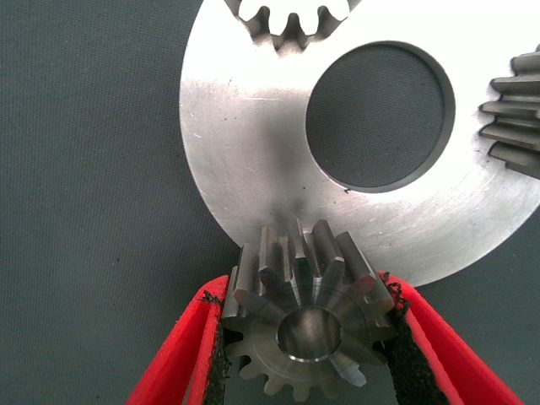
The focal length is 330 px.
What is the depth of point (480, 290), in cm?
14.0
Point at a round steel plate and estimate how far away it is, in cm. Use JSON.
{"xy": [245, 136], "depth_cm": 11.2}
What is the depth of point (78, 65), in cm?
11.3
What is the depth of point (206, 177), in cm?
11.7
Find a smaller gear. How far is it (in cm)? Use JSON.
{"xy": [308, 324], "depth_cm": 8.0}
